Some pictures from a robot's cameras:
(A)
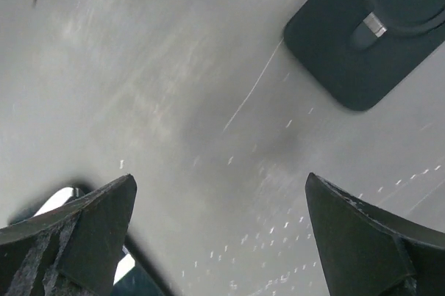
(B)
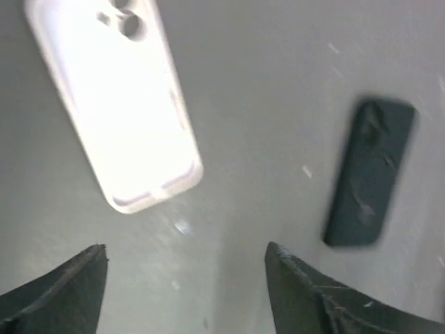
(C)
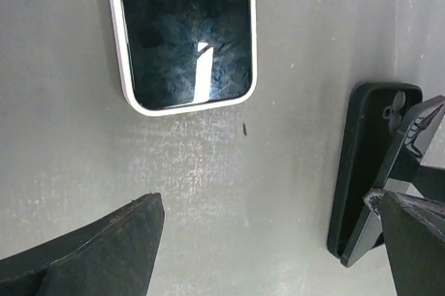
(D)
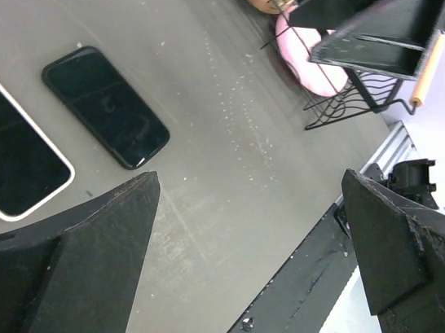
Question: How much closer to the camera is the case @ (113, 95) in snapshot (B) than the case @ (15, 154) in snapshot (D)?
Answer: 2.3 inches

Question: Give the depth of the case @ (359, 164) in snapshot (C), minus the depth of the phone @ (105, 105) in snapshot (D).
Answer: -3.1 inches

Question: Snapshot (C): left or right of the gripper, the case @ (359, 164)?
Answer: right

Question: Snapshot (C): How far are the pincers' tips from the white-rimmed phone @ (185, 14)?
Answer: 4.3 inches

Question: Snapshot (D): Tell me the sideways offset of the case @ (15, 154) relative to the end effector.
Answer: left: 9.0 inches

